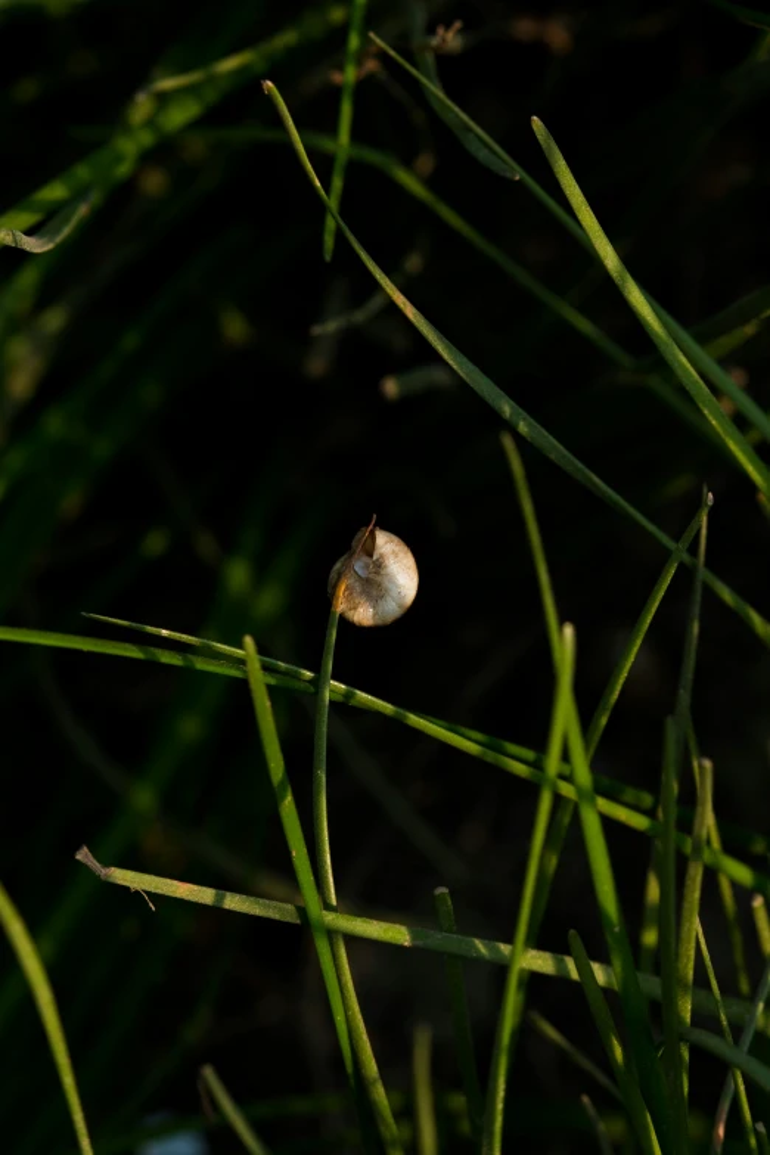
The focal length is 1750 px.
Is the snail shell located at x=376, y=578 more than 2.8 centimetres wide, edge to edge?
No.
What distance is the blade of grass located at x=297, y=845 from the camera at? Roughly is fine. Tell me briefly.
The depth is 23 centimetres.
The blade of grass located at x=297, y=845 to the sunlit grass blade located at x=615, y=930, how far? Roughly is fine. Tell me briefly.
Around 4 centimetres, point to point.
